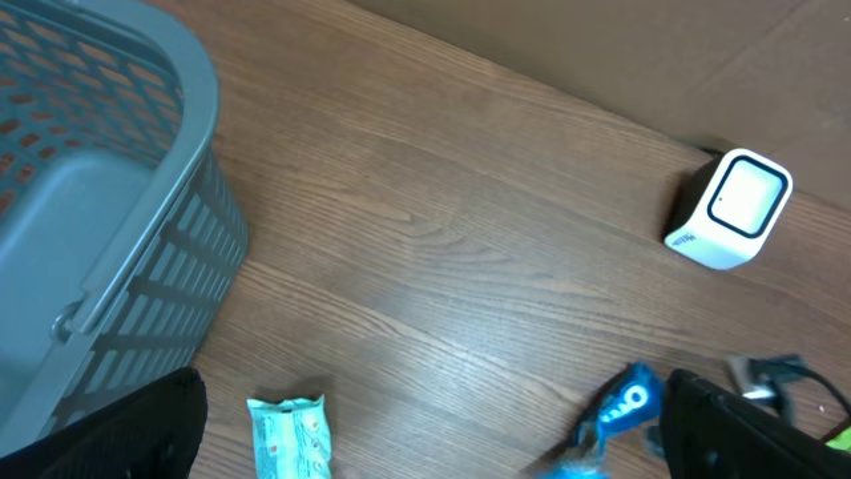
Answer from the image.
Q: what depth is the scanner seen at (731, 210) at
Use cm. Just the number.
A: 50.1
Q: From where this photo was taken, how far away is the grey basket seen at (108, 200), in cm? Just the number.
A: 47.2
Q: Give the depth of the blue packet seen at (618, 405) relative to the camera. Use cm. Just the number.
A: 46.1
